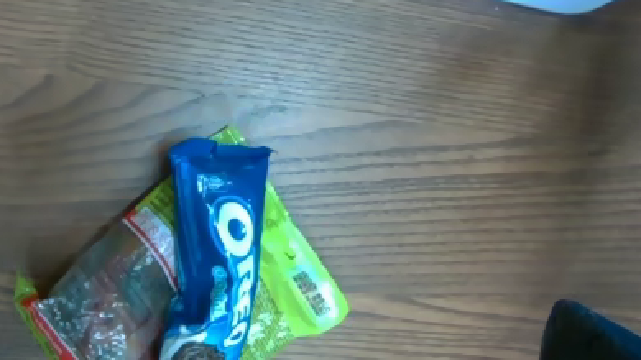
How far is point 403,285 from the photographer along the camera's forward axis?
15.08 inches

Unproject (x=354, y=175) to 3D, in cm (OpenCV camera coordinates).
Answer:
(2.1, -0.4, 36.7)

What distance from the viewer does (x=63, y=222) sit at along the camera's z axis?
1.019ft

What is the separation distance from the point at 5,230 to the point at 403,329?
26.7 centimetres

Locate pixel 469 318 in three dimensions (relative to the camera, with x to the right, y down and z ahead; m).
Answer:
(0.103, 0.097, 0.400)

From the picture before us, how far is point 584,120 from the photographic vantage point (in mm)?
421

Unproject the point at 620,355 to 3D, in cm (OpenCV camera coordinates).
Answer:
(4.0, 2.4, 7.9)

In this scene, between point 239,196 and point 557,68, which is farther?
point 557,68

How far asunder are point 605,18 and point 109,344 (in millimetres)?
415

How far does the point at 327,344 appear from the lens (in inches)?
14.50

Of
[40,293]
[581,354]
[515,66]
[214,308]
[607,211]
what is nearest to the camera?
[581,354]

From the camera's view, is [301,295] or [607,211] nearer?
[301,295]

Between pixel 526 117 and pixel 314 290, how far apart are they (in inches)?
7.91

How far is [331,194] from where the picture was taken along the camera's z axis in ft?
1.190

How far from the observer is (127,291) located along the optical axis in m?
0.292

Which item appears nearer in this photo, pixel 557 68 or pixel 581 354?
pixel 581 354

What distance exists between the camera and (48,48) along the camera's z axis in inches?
11.87

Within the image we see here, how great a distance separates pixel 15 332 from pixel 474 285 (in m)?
0.305

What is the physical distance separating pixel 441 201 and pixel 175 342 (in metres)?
0.205

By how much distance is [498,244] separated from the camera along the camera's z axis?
1.326ft

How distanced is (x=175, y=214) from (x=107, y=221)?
61 mm

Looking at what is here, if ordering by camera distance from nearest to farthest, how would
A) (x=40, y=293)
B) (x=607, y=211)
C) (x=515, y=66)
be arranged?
1. (x=40, y=293)
2. (x=515, y=66)
3. (x=607, y=211)

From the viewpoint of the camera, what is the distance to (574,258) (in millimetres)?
425
